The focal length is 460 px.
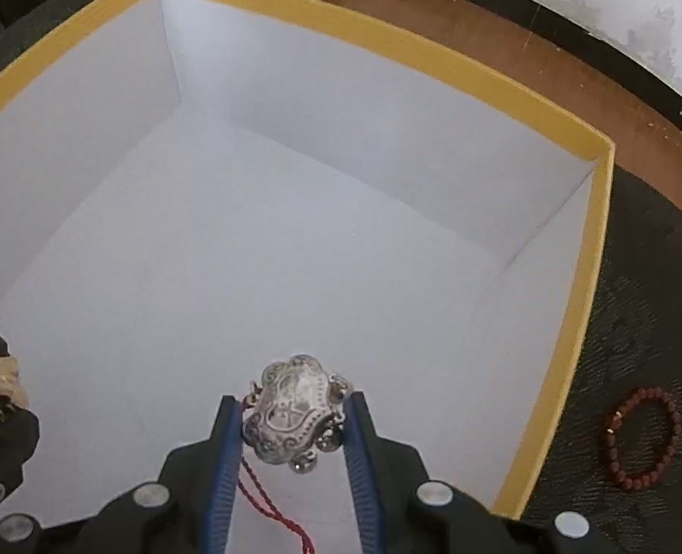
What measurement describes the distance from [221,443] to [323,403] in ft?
0.113

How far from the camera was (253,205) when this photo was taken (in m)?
0.245

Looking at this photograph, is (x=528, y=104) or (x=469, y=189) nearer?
(x=528, y=104)

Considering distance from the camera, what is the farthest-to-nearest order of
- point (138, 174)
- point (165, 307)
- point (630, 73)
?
point (630, 73) > point (138, 174) > point (165, 307)

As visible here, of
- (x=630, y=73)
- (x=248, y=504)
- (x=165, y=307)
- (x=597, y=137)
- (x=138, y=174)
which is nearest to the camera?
(x=597, y=137)

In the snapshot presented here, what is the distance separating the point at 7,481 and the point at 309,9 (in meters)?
0.213

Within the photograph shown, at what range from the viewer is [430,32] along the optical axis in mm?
1121

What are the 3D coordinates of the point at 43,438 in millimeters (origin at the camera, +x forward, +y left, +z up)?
(174, 142, -77)

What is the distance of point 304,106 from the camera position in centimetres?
22.9

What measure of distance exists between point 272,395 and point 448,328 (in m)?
0.129

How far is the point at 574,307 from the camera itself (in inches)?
5.00

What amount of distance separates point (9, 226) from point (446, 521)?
0.761 feet

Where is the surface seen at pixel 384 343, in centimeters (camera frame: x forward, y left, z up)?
(21.9, -2.1, -3.2)

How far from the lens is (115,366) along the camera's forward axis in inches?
7.74

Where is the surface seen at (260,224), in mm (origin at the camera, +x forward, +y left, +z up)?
(240, 43, 29)

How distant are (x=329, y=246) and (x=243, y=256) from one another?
0.150 ft

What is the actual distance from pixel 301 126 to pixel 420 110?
7.6 centimetres

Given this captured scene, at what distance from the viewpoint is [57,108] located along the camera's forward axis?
0.593 feet

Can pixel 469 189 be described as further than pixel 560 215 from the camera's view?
Yes

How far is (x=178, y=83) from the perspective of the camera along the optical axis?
0.259 meters

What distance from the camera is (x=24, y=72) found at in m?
0.150

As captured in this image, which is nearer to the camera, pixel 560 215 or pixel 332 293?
pixel 560 215

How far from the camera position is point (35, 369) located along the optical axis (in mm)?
188
